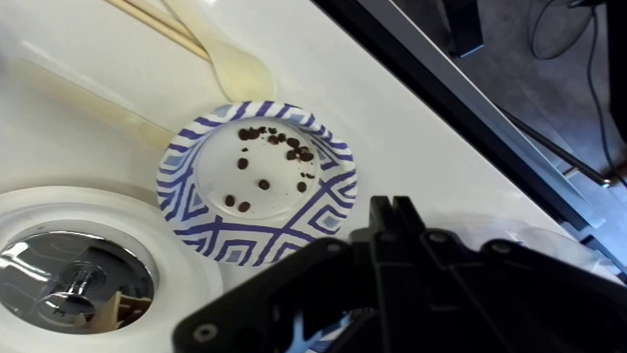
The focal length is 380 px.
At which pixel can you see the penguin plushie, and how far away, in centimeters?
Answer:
I can't see the penguin plushie here.
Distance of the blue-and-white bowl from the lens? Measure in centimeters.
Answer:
approx. 33.8 cm
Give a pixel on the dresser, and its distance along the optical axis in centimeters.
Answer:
I can't spot any dresser.
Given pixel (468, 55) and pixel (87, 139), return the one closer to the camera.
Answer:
pixel (87, 139)
